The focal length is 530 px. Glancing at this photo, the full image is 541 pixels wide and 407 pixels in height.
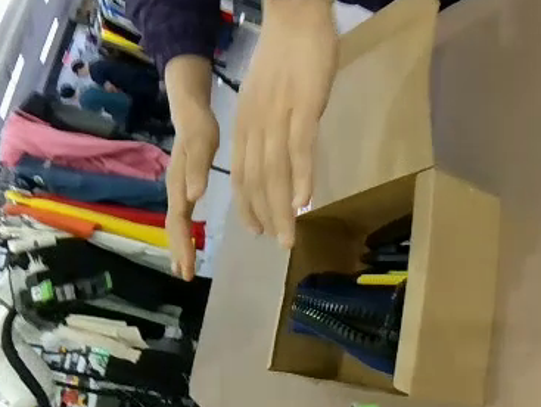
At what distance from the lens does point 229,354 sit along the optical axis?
35.56 inches

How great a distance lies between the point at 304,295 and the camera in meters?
0.523

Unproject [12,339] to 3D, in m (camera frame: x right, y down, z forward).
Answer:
(-0.420, 0.218, 0.780)

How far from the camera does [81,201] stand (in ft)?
6.311

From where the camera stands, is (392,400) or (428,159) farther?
(392,400)

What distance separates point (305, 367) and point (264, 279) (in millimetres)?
290

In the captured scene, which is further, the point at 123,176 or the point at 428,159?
the point at 123,176

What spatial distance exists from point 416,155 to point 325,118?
0.644 ft

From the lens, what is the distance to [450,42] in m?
0.578

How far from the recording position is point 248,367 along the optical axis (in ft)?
2.680

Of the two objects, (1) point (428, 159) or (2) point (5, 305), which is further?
(2) point (5, 305)

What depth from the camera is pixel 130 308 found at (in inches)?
78.36

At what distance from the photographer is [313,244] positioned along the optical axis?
2.036 feet

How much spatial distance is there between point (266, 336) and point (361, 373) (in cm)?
25.6

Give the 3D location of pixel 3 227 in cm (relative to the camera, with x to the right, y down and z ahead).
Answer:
(-102.9, 7.7, 189.0)

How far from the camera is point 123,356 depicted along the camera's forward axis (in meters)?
1.969

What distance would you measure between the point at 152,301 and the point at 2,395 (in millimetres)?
1269
